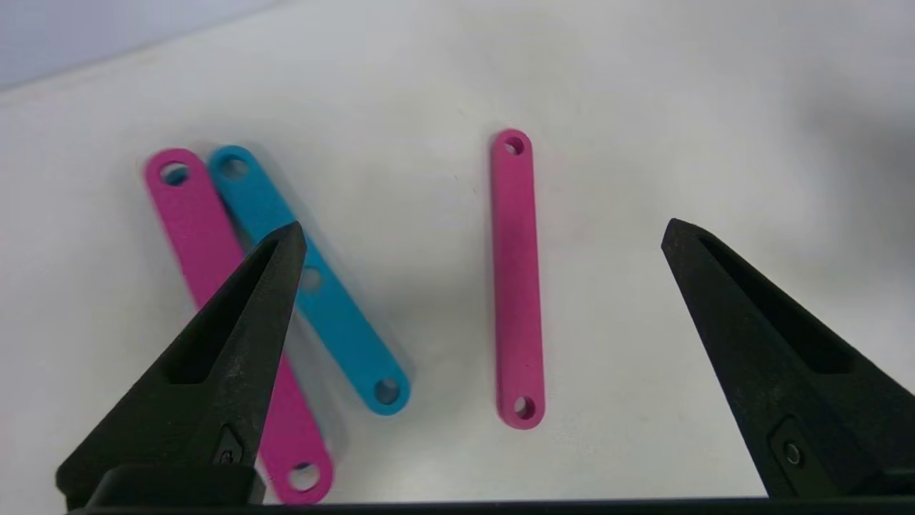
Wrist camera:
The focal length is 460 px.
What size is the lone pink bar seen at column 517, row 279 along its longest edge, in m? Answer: 0.129 m.
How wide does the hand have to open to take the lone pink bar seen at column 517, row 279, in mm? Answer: 20 mm.
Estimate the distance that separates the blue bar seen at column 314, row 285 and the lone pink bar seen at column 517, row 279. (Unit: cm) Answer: 8.2 cm.
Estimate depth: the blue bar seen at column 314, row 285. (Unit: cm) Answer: 17.4 cm.
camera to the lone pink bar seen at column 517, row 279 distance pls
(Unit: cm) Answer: 19.4 cm.
